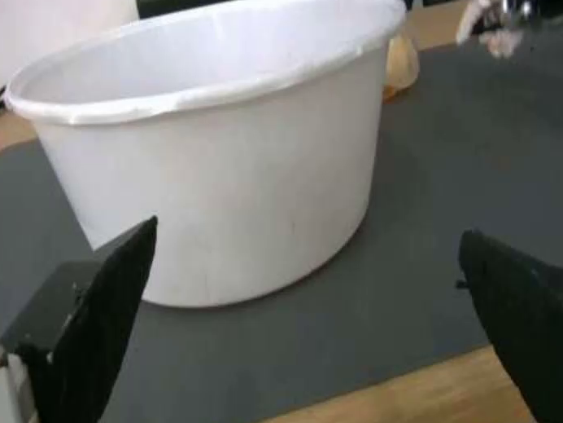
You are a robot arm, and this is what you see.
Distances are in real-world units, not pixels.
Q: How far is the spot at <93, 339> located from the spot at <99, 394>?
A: My estimate is 1.1 cm.
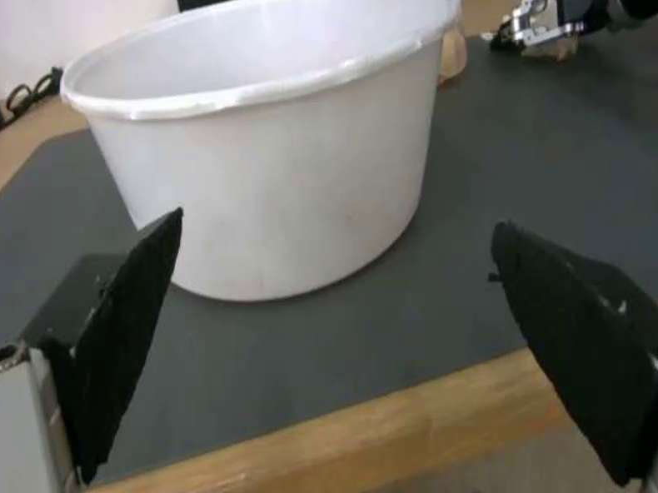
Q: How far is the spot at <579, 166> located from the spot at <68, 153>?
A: My estimate is 45.0 cm.
